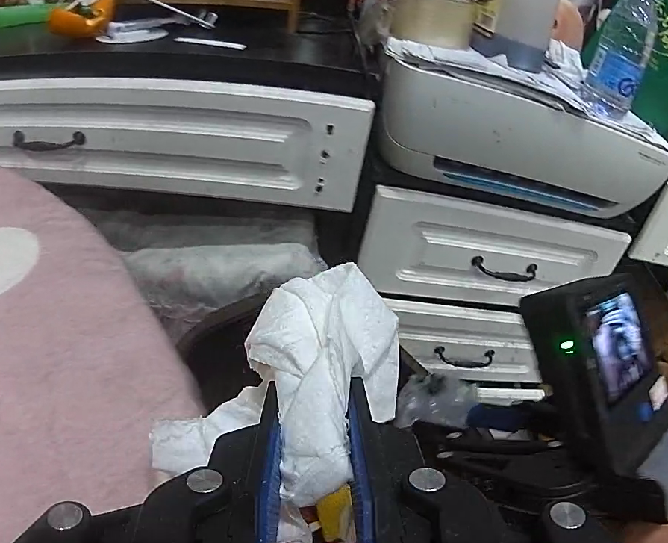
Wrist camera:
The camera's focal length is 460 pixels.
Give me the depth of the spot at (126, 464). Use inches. It's 6.1in away.
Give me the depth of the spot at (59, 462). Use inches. It's 5.7in away.
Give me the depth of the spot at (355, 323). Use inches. It's 5.3in away.
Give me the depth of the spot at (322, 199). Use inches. It's 21.8in away.
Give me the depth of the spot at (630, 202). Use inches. It's 21.3in away.
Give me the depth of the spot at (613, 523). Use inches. It's 5.7in away.
